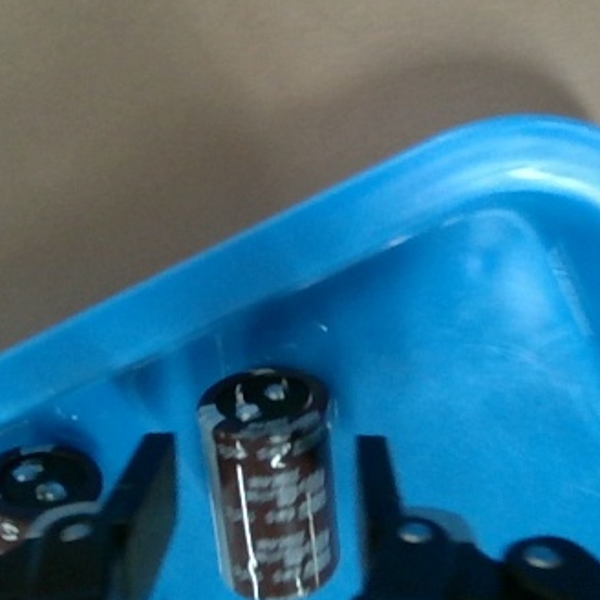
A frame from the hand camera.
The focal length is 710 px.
For alignment with the tray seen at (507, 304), what lateral step should the arm take, in cm? Answer: right by 5.7cm
The distance from the gripper fingertips to the electrolytic capacitor seen at (262, 416) is what, in cm? Answer: 2.8cm
